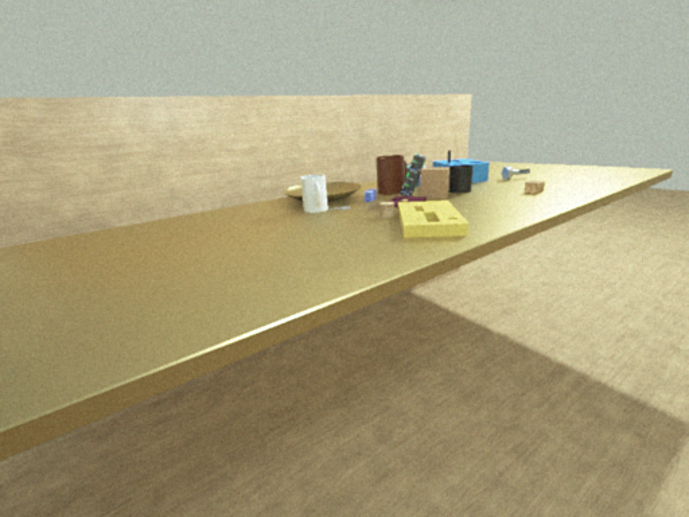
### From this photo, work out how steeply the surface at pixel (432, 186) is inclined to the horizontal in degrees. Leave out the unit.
90

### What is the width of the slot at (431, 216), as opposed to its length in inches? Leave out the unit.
1.0

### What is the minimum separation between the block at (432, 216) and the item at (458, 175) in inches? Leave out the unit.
8.8

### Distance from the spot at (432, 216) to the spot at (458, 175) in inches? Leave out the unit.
13.7

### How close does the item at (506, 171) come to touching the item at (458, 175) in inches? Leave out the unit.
8.0

